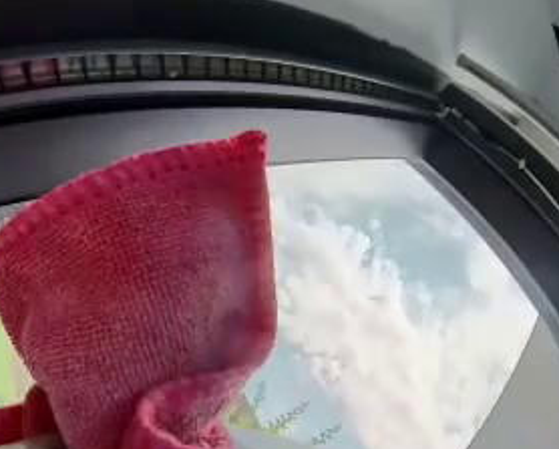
### Compare the depth of the spot at (224, 99) and the spot at (431, 156); which is closer to the camera?
the spot at (224, 99)

### The spot at (147, 172) and the spot at (298, 25): which one is nearer to the camera?
the spot at (147, 172)

### Figure out whether the spot at (296, 69) or the spot at (190, 413) is nearer the camera.
the spot at (190, 413)

